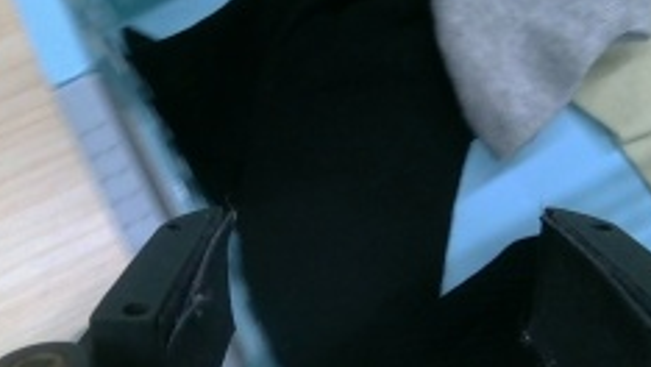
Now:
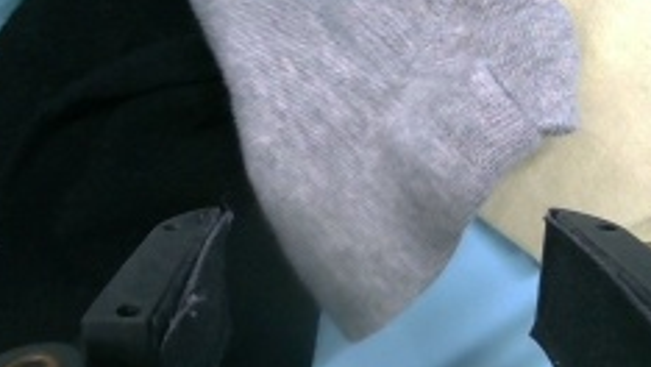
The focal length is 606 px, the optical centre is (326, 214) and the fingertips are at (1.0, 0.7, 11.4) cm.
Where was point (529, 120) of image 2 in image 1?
[622, 25]
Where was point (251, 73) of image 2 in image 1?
out of view
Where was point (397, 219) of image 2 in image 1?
[538, 73]
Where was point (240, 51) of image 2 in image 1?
out of view
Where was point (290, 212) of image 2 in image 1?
[469, 65]
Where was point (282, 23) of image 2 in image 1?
out of view
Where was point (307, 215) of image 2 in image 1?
[480, 67]
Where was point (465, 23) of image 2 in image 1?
out of view
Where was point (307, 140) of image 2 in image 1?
[482, 22]
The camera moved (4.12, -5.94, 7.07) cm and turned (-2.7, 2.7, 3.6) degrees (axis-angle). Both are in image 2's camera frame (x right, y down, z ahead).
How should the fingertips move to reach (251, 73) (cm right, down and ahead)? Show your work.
Same point in image 1: out of view, so can't triangulate
Depth by eye ~ 12.4 cm
Right of the camera = (x - centre x) * depth / focal length = (251 - 326) * 12.4 / 606 = -1.5 cm
Down from the camera = (y - centre y) * depth / focal length = (73 - 214) * 12.4 / 606 = -2.9 cm
Offset = (right, down, depth) - fingertips = (-1.5, -2.9, 12.4) - (1.0, 0.7, 11.4) = (-2.5, -3.6, 1.0) cm
If I closed now, would that point be between the fingertips? no
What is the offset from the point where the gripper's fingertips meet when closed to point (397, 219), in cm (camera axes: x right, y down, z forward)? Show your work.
Same point in image 1: (538, 73)
Lens distortion: small
Corrected for the turn = (538, 73) rotated by (2.7, -2.7, -3.6) degrees = (499, 33)
Disparity in y = 33 - 219 = -186 px
Pixels from centre = 33 - 214 = -181 px
Depth = (focal length * move down - pixels from centre * move ahead) / disparity = (606 * (-5.94) - (-181) * 7.07) / (-186) = (-3599.64 - (-1279.67)) / (-186) = -2319.97 / (-186) = 12.5 cm
Right of the camera = (x - centre x) * depth / focal length = (397 - 326) * 12.5 / 606 = 1.5 cm
Down from the camera = (y - centre y) * depth / focal length = (219 - 214) * 12.5 / 606 = 0.1 cm
Offset = (right, down, depth) - fingertips = (1.5, 0.1, 12.5) - (1.0, 0.7, 11.4) = (0.5, -0.6, 1.1) cm
If I closed now, would that point be between the fingertips? maybe
